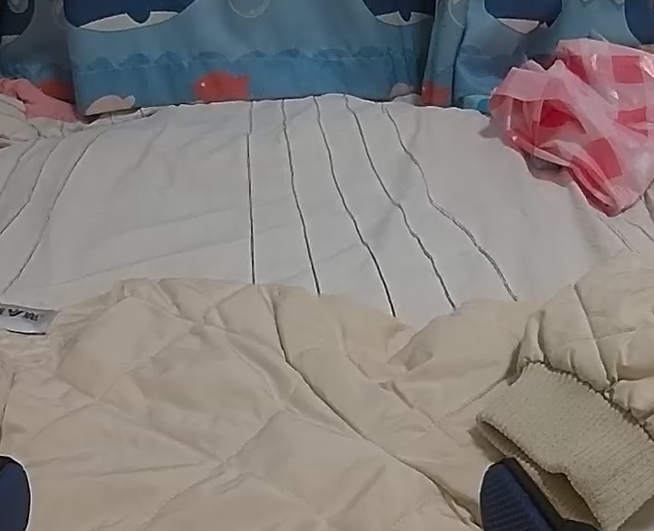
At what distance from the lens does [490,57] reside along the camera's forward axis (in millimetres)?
926

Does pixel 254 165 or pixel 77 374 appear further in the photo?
pixel 254 165

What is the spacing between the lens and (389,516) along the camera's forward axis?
25.0cm

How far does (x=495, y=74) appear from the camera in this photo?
93.7cm

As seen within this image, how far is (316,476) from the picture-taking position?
0.273m

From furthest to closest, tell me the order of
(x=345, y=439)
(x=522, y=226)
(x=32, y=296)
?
(x=522, y=226) > (x=32, y=296) > (x=345, y=439)

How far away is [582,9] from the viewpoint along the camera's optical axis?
1.000 metres

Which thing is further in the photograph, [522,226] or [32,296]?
[522,226]

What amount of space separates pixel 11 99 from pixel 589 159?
95.4cm

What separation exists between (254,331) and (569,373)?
0.703 feet

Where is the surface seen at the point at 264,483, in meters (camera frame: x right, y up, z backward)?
(-0.030, -0.110, -0.267)

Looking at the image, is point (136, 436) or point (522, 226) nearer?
point (136, 436)

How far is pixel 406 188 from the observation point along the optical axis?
0.675m

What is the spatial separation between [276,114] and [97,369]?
24.78 inches

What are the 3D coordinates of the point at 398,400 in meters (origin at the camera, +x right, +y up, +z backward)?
(0.043, -0.079, -0.324)

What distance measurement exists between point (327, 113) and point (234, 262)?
1.316 feet

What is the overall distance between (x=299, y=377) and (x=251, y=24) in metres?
0.802

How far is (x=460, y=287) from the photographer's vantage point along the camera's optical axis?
478 mm

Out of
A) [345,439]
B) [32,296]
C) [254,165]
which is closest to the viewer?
[345,439]

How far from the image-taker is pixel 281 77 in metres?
0.989

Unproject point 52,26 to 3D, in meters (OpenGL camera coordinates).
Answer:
(-0.505, 0.470, -0.909)

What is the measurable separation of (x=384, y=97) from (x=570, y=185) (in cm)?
47.3

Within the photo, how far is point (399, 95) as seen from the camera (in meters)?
1.069
